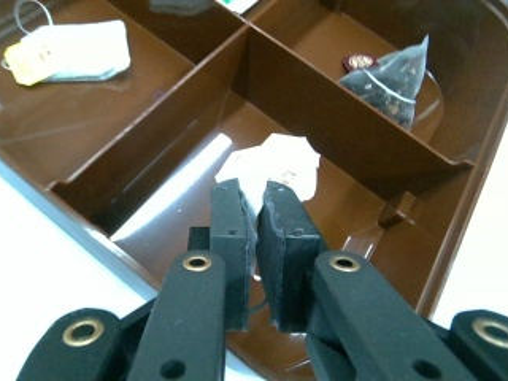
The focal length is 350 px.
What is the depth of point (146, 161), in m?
0.174
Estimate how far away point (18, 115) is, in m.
0.181
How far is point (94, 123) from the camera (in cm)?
18.7
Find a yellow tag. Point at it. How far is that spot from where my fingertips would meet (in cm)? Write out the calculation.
Where the fingertips would meet: at (248, 213), depth: about 11.4 cm
Yellow tag: at (32, 62), depth: about 18.8 cm
Forward = object depth - fingertip depth = 18.8 - 11.4 = 7.4 cm
Right of the fingertips: about -11.2 cm
Down from the fingertips: about -7.8 cm
Straight-line distance = sqrt(forward^2 + right^2 + down^2) = sqrt(7.4^2 + (-11.2)^2 + (-7.8)^2) = 15.5 cm
